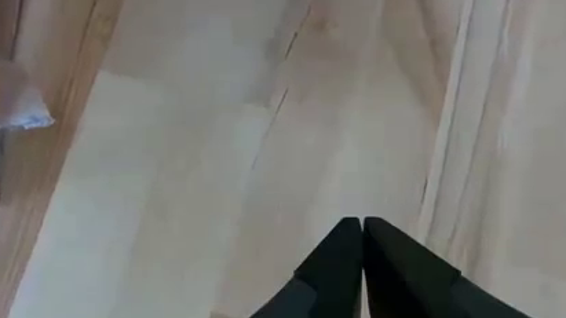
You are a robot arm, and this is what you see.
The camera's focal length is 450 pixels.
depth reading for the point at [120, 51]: 10 inches
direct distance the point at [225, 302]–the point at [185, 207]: 2 inches
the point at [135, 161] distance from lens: 9 inches
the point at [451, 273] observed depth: 3 inches
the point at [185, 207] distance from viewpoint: 9 inches
